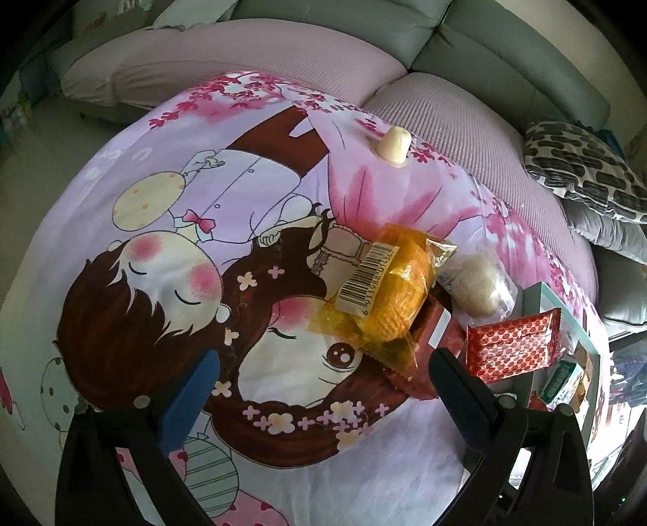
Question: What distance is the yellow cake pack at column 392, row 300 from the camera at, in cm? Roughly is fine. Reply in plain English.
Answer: The range from the camera to the yellow cake pack at column 392, row 300 is 14 centimeters.

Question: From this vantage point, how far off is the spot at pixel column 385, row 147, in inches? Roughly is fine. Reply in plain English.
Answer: The z-distance from the camera to the spot at pixel column 385, row 147 is 9 inches.

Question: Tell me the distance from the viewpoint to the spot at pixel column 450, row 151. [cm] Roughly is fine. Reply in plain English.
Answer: The spot at pixel column 450, row 151 is at a depth of 31 centimeters.

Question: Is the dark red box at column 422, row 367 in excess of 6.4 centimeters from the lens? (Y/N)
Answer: Y

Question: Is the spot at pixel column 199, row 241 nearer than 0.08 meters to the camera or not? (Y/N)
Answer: N

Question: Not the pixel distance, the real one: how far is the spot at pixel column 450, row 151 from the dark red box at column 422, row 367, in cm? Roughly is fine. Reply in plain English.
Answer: The actual distance between the spot at pixel column 450, row 151 and the dark red box at column 422, row 367 is close to 34 centimeters.

